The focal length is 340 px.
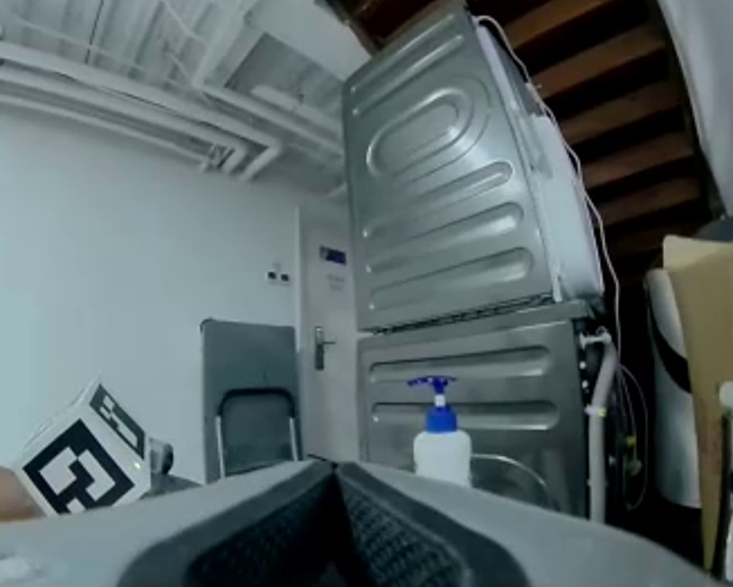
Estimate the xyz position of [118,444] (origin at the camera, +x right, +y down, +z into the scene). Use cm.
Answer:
(-14.1, 8.8, 15.7)

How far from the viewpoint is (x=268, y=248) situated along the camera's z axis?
2.482 m

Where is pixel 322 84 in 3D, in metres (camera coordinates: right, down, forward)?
(-0.276, -1.403, 2.043)

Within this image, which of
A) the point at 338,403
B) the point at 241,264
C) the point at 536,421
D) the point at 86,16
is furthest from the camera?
the point at 338,403

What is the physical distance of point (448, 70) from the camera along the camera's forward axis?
2.446ft

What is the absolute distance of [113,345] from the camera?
5.143ft

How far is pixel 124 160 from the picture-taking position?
1.799 meters

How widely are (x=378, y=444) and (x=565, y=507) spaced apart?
421 millimetres

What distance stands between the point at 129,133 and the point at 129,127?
5.7 cm

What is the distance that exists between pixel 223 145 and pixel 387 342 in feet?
6.409

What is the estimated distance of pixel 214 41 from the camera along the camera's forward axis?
4.296 ft

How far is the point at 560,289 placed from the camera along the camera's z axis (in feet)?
1.859

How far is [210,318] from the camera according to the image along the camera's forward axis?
186.4 centimetres

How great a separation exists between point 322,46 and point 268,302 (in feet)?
5.495

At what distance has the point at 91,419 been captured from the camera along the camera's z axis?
151mm

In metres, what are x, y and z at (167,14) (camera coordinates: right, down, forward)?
(-1.050, -1.519, 1.338)

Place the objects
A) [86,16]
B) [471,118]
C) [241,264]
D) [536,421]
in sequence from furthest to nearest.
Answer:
[241,264] → [86,16] → [471,118] → [536,421]

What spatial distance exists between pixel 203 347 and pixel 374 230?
138.8 cm

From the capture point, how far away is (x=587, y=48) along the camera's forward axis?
1.262m

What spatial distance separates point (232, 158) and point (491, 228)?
6.912 ft

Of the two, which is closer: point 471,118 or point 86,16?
point 471,118

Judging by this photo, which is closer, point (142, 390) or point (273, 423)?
point (142, 390)
